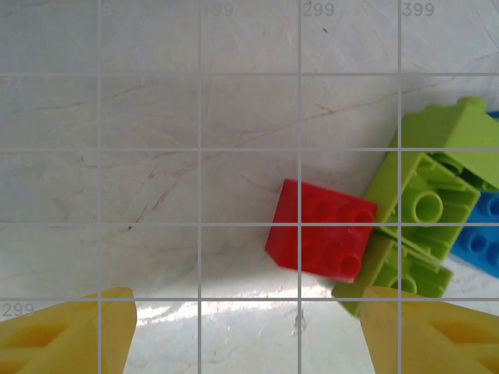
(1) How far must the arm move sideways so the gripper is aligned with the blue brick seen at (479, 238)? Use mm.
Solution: The left-right offset of the blue brick seen at (479, 238) with respect to the end effector is 92 millimetres right.
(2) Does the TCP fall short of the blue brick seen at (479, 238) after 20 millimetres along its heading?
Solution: yes
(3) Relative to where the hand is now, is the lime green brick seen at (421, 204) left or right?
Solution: Aligning the TCP with the lime green brick seen at (421, 204) requires a shift to the right.
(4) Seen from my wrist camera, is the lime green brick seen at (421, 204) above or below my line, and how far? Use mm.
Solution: The up/down offset of the lime green brick seen at (421, 204) from the tool axis, in the gripper frame, is 15 millimetres up.
